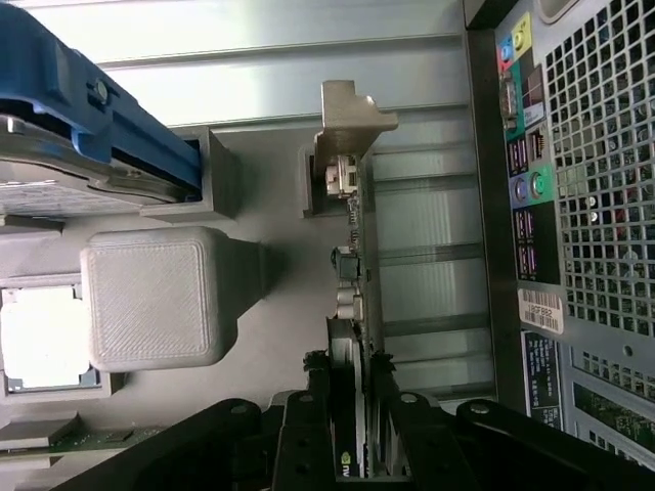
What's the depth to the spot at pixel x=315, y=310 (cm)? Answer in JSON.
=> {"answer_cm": 21.9}
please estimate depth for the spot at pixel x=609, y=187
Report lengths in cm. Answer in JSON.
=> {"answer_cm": 13.9}
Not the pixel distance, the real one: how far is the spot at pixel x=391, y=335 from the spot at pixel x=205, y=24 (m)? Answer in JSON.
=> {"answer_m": 0.202}
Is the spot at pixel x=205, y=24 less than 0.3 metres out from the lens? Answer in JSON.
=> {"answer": true}
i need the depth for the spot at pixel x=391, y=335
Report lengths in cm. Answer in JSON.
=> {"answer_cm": 22.5}
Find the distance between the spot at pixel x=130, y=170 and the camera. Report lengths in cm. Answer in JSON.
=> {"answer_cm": 12.5}
